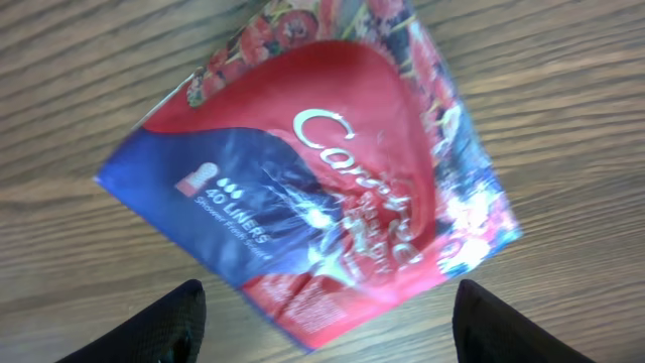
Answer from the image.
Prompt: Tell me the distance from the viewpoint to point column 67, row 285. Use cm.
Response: 20.1

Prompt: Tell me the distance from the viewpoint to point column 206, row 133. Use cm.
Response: 10.1

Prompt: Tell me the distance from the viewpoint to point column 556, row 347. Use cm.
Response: 6.1

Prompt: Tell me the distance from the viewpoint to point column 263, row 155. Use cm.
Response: 10.2

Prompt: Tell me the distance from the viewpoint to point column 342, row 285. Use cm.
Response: 13.0

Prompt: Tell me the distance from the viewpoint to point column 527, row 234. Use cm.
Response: 20.0

